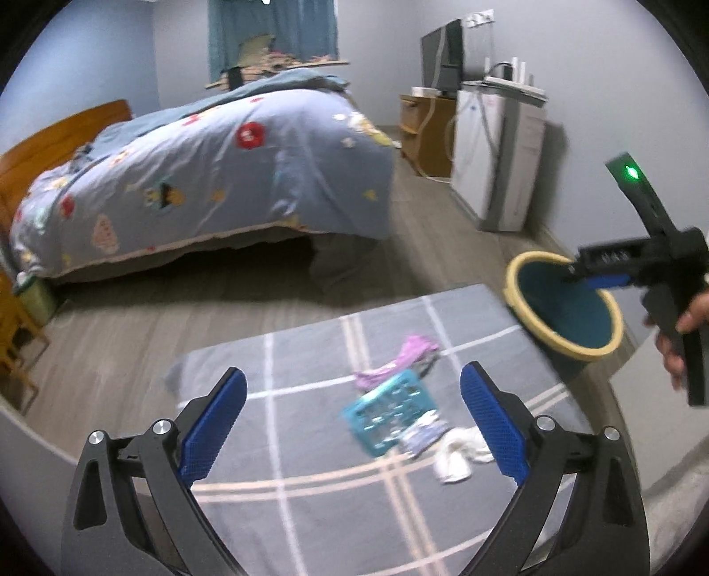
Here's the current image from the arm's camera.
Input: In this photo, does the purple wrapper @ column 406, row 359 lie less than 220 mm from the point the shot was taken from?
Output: no
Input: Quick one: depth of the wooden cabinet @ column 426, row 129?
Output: 1287 mm
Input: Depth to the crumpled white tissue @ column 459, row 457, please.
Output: 242 mm
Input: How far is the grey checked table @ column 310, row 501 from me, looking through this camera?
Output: 219 mm
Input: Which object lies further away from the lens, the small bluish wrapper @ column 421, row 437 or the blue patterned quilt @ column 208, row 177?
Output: the blue patterned quilt
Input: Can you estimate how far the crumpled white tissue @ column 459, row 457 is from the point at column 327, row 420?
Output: 157 mm
